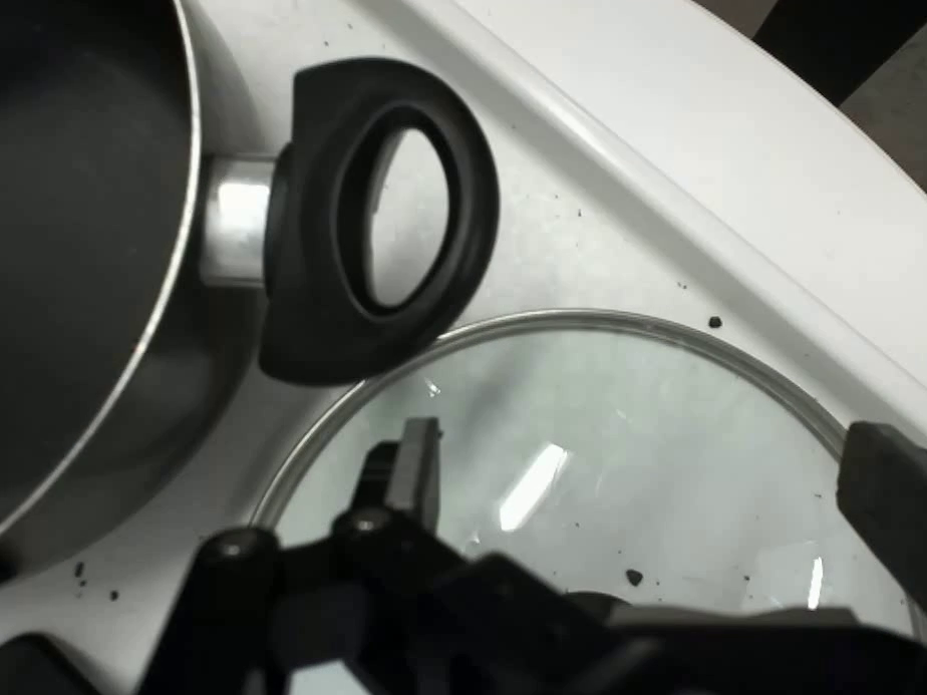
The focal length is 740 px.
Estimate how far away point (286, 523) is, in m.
0.27
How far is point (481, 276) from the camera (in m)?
0.17
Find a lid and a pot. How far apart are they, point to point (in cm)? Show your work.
Lid: at (617, 401), depth ≈ 27.5 cm
Pot: at (17, 250), depth ≈ 29.4 cm
Gap across the image ≈ 24.4 cm
Depth gap = 29.4 - 27.5 = 1.9 cm
Distance = √(gap across the image² + depth gap²) = √(24.4² + 1.9²) = 24.5 cm
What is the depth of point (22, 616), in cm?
27.0
